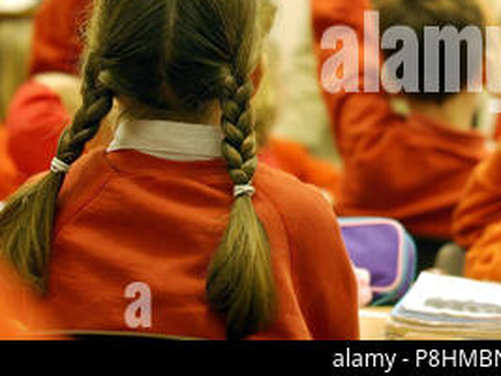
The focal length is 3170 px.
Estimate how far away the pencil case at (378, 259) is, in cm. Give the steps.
Endpoints: (377, 217), (377, 305)
Real span ≈ 10.4 cm
Span in the image = 305 − 217 = 88 px
Depth = focal length × real span / span in the image = 3170 × 10.4 / 88 = 374.6 cm
